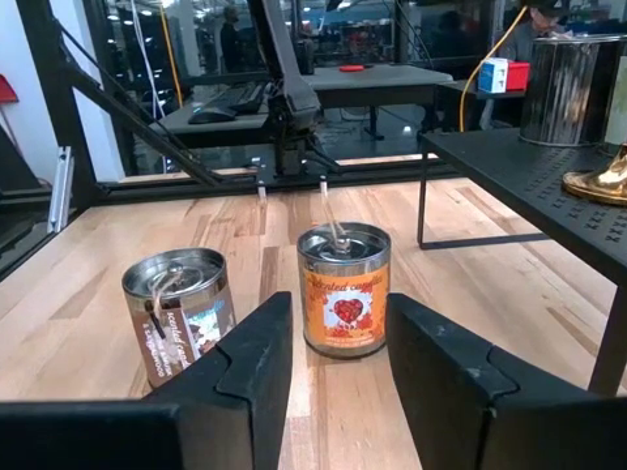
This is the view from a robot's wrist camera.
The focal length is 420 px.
What's the range from the camera to the spot at (335,48), in m? No need to be exact. Number only.
=> 2.29
What's the range from the camera to the spot at (604,93), in m? No need to be exact. Number only.
=> 0.36
What's the range from the camera to the spot at (408,325), in m? No need to be exact. Number only.
=> 0.09
What's the range from the camera to the spot at (161,278), in m? No need to be exact. Number only.
=> 0.31
What's the range from the camera to the spot at (122,33), in m? No need to be exact. Number only.
=> 3.16
